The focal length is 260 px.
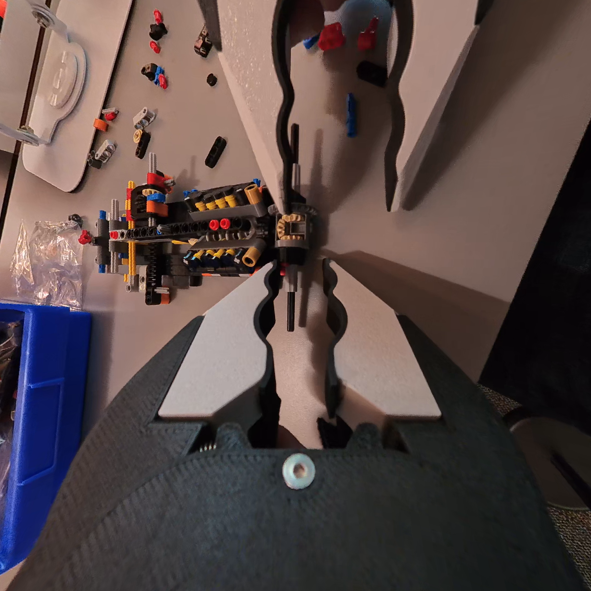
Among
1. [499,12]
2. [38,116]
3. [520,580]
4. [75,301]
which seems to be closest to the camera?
[520,580]

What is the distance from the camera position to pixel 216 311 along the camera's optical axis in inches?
3.82

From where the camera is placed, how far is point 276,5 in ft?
0.265

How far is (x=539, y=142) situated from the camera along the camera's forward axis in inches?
4.35

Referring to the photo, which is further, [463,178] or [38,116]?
[38,116]

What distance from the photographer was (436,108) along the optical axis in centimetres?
9.2

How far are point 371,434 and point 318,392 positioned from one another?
99 mm

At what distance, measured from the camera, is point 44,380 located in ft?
0.721

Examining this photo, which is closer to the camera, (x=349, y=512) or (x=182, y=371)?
(x=349, y=512)

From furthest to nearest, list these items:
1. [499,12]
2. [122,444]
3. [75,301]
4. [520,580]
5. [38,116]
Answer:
[38,116]
[75,301]
[499,12]
[122,444]
[520,580]

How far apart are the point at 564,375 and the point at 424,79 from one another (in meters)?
0.207

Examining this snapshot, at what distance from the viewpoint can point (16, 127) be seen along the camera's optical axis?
0.378 m

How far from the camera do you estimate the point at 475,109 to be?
0.400 feet

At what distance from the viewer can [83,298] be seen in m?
0.276

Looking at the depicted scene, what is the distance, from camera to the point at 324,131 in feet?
0.519

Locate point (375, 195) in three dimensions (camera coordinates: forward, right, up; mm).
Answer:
(142, 45, 55)

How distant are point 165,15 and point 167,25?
0.012 metres

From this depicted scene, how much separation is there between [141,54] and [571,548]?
1.253 m

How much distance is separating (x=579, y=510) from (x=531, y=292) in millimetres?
849

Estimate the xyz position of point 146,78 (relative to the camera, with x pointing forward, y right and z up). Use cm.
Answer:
(24.2, -13.9, 20.2)

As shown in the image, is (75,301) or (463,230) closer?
(463,230)

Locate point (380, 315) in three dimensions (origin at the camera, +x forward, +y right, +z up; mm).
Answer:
(93, 31, -7)

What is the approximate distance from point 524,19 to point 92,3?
41.9cm
